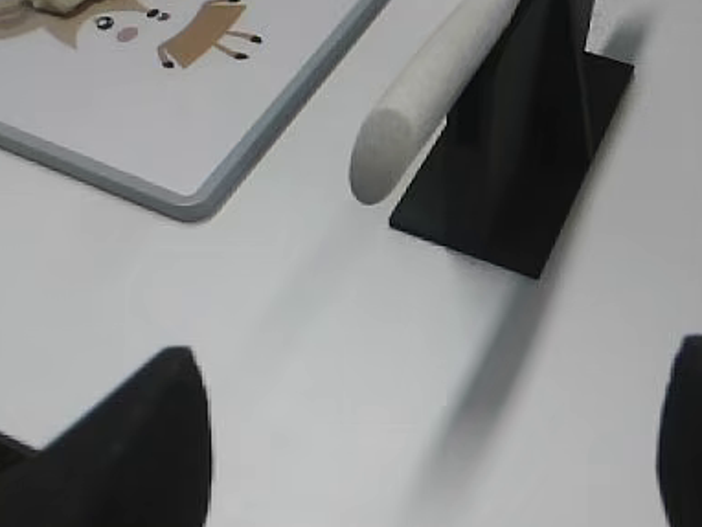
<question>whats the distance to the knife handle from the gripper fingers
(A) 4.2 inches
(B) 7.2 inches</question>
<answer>B</answer>
